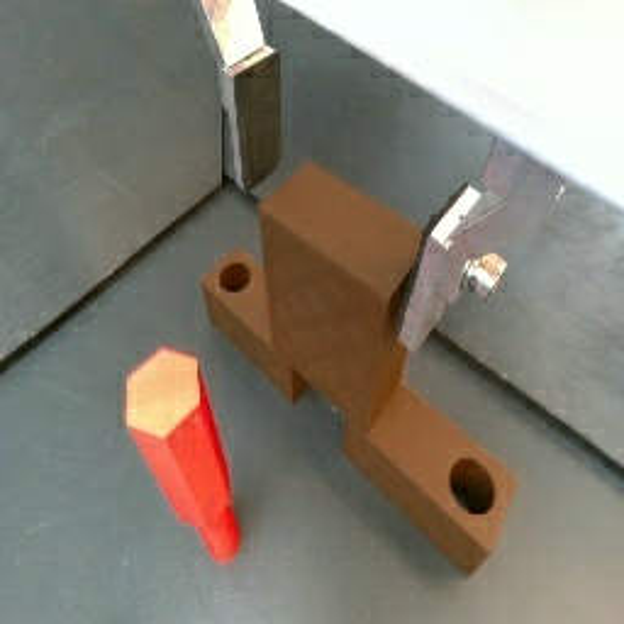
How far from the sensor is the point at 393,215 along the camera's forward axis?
0.141 m

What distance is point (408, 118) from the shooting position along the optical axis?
9.60 inches

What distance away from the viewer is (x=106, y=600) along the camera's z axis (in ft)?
0.557

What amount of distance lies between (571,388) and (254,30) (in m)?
0.202

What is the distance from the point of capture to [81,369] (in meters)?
0.233

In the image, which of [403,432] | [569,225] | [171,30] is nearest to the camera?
[403,432]

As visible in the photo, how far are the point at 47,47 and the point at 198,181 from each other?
11.3 cm

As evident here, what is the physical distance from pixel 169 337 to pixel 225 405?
0.056m

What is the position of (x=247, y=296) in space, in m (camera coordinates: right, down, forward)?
(-0.033, -0.008, 0.220)

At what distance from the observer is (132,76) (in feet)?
0.902

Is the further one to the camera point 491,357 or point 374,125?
point 374,125

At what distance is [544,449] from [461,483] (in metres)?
0.055

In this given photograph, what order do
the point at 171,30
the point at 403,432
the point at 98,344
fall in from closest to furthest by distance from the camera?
the point at 403,432, the point at 98,344, the point at 171,30

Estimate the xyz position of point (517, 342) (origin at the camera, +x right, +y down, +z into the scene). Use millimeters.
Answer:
(120, 12, 213)

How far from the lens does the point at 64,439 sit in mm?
210

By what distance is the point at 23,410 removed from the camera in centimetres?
21.9

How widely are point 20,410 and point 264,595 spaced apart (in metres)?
0.163

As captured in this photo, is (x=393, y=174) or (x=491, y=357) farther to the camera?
(x=393, y=174)

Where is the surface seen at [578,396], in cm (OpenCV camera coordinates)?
(14.4, 3.2, 19.8)

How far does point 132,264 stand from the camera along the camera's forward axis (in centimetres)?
27.9

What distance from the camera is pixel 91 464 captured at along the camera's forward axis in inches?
7.97

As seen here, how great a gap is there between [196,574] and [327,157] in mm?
213

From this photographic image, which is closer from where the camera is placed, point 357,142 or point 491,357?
point 491,357
